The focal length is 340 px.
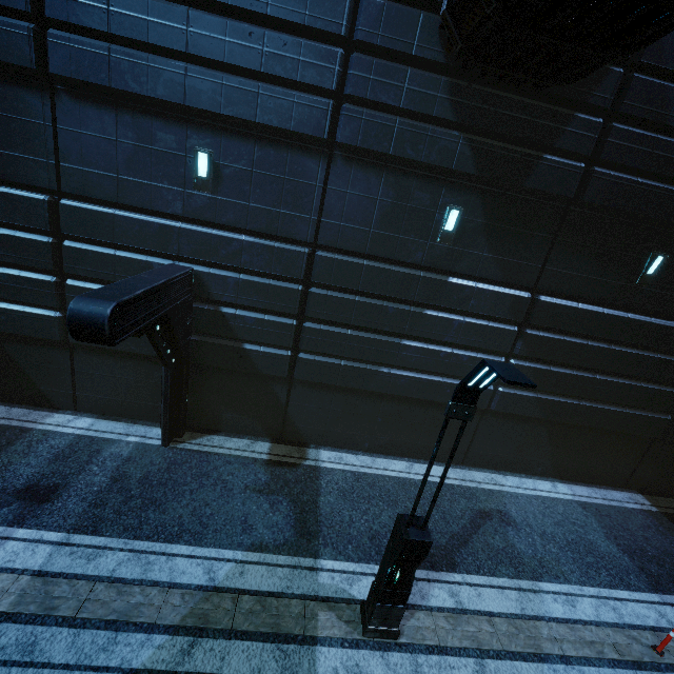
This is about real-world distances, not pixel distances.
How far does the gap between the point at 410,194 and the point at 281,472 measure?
26.2 feet

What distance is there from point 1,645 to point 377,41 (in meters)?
12.2

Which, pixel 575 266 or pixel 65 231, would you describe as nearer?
pixel 65 231

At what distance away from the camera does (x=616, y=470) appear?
1148cm

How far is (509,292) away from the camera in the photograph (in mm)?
8906

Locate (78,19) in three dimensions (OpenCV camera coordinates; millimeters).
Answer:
(-5050, -6202, 6582)

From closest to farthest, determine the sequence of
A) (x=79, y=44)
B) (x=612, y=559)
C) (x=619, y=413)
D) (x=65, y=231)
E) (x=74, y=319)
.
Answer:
(x=74, y=319) < (x=79, y=44) < (x=65, y=231) < (x=612, y=559) < (x=619, y=413)

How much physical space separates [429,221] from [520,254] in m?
2.61

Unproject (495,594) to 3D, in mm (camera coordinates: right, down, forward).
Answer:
(3419, 5554, 7270)

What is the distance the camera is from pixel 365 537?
793cm

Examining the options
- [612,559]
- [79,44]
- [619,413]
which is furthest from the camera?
[619,413]

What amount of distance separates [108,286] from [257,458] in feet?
19.7

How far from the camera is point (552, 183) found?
7.99 m

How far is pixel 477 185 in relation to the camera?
8133 mm

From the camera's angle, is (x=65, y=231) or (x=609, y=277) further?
(x=609, y=277)

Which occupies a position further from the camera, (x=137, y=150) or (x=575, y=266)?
(x=575, y=266)

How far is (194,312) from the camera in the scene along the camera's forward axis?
8734 mm

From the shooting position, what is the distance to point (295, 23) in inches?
266

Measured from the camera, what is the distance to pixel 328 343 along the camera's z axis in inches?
362

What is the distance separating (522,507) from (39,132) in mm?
15532

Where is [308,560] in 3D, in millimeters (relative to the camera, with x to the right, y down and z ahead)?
(-613, 4734, 7129)

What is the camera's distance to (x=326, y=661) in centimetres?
560

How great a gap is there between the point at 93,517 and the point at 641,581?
42.4 ft
